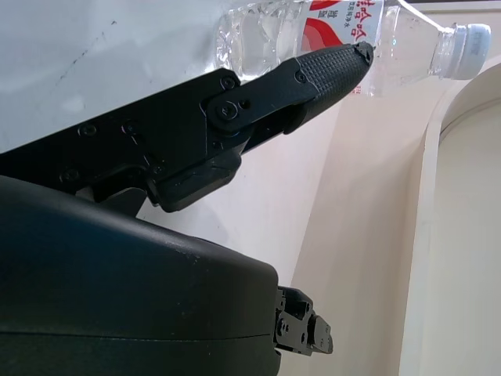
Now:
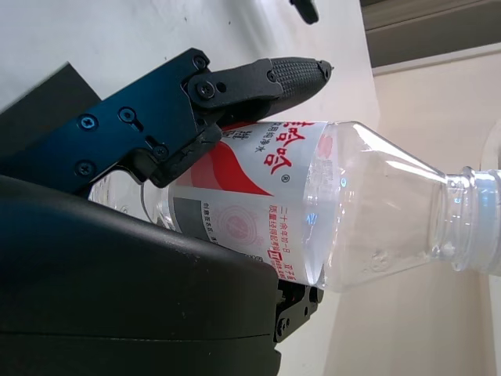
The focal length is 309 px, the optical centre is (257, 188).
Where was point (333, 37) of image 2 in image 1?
out of view
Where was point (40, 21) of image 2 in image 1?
[159, 39]
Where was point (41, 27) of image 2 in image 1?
[160, 45]
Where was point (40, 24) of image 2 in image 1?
[159, 42]
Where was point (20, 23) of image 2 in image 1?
[148, 46]
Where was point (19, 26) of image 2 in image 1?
[147, 49]
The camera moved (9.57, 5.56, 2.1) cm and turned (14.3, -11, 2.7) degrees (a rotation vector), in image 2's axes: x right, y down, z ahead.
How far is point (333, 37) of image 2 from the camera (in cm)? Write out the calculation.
In image 1: out of view, so can't triangulate
Estimated depth ≈ 56.0 cm
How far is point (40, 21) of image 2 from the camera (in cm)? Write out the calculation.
In image 1: (159, 39)
Lens distortion: small
With the camera's turn undone = (159, 39) rotated by (-14.3, 11, -2.7) degrees = (222, 132)
Parallax in x = 222 − 40 = 182 px
Pixels from centre = 222 − 257 = -35 px
Depth = (focal length × move right − pixels from centre × move ahead) ÷ parallax = (309 × 9.57 − (-35) × 2.1) ÷ 182 = (2957.13 − (-73.5)) ÷ 182 = 3030.63 ÷ 182 = 16.7 cm
